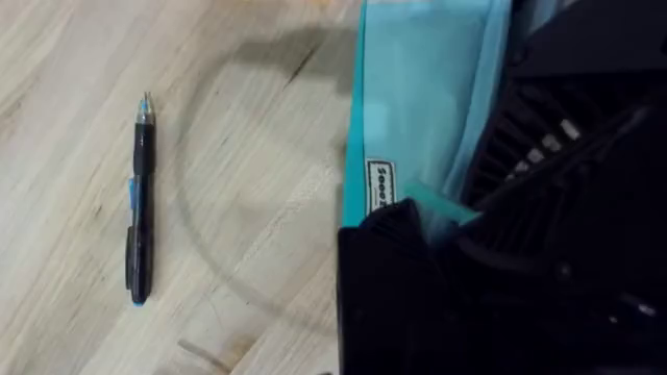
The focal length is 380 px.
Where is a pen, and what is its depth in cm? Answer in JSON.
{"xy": [140, 232], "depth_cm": 26.2}
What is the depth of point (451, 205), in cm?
16.5
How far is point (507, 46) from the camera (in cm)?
16.3
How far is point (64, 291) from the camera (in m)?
0.281
